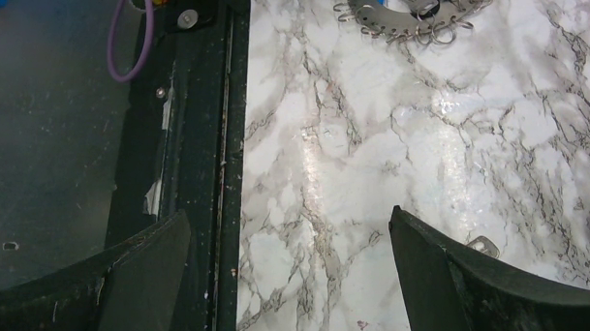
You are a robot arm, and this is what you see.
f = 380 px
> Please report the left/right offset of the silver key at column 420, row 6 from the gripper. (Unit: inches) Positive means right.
4.9
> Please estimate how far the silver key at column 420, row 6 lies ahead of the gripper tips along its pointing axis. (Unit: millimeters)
281
